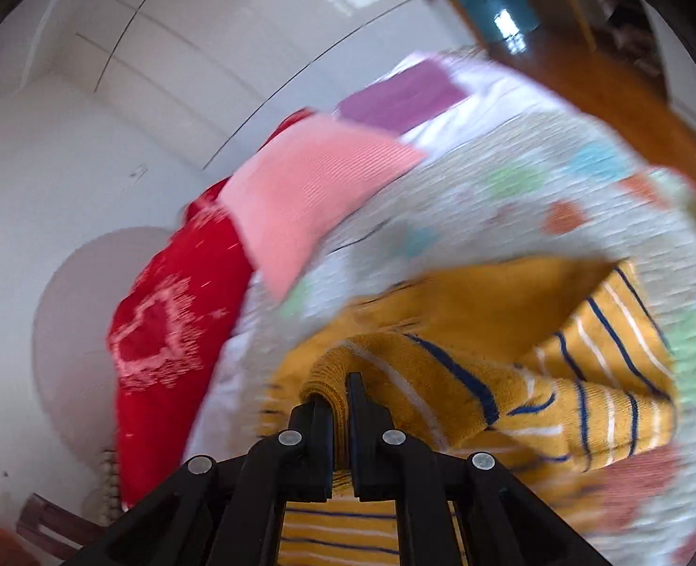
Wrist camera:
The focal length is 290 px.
Operator: Which is more close to camera, the point at (103, 422) or the point at (167, 240)?
Robot: The point at (103, 422).
Operator: Which is more close to camera, the point at (445, 197) or the point at (255, 157)?
Robot: The point at (445, 197).
Operator: Which is more close to camera, the point at (184, 305) or the point at (388, 283)?
Robot: The point at (388, 283).
Operator: Estimate the distance that separates the point at (255, 157) and the point at (312, 497). Measure in cm.
Robot: Approximately 68.1 cm.
Operator: How far apart are the point at (184, 305) and the point at (103, 422) in real space, point to point? Measure in cm.
Robot: Approximately 107.4 cm.
Operator: What depth does the camera see the point at (312, 497) at? Measure in cm.
Robot: Approximately 6.4 cm.
Operator: Checking: how far is the point at (388, 283) from the point at (445, 197)? Measure in cm.
Robot: Approximately 16.0 cm.
